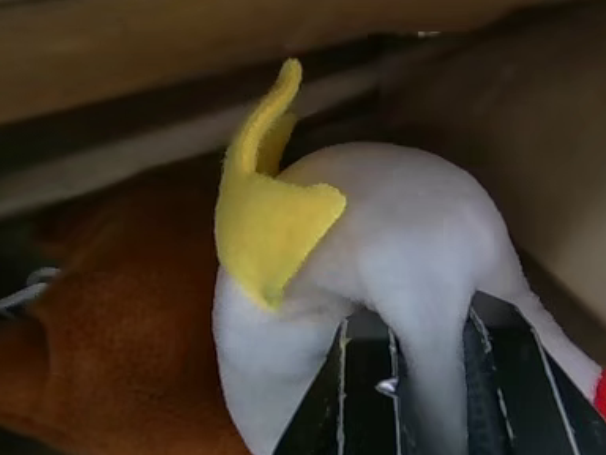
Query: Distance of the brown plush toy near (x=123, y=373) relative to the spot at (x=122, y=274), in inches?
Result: roughly 0.7 inches
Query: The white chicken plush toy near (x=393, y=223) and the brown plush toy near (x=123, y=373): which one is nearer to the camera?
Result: the white chicken plush toy
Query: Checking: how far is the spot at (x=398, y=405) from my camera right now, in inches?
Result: roughly 2.7 inches
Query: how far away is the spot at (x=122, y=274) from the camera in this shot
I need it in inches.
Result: roughly 4.6 inches
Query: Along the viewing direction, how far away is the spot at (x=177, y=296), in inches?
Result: roughly 4.5 inches
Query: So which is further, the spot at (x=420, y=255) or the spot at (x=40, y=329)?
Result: the spot at (x=40, y=329)
